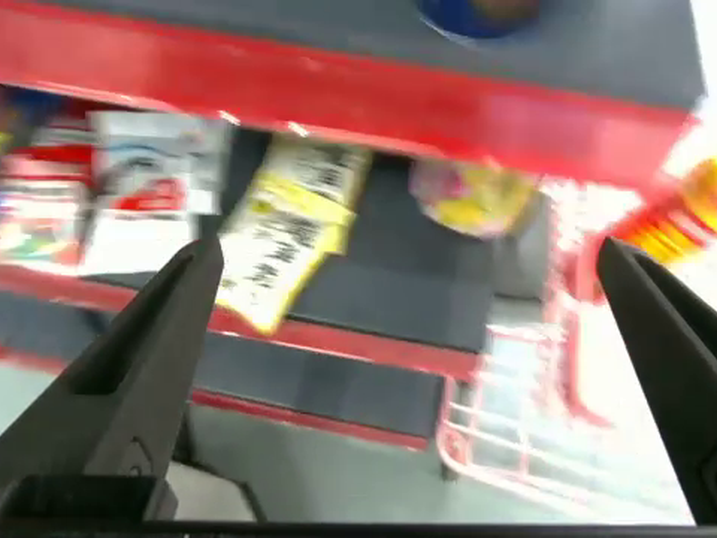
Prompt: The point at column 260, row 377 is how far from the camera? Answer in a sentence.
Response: The point at column 260, row 377 sits 97 cm from the camera.

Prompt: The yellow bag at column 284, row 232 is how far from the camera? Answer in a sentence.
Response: The yellow bag at column 284, row 232 sits 62 cm from the camera.

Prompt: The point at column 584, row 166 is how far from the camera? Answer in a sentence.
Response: The point at column 584, row 166 sits 23 cm from the camera.

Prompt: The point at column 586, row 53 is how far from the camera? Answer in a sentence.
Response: The point at column 586, row 53 sits 21 cm from the camera.

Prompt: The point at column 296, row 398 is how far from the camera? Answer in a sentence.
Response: The point at column 296, row 398 sits 95 cm from the camera.

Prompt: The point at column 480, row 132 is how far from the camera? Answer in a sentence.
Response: The point at column 480, row 132 sits 23 cm from the camera.

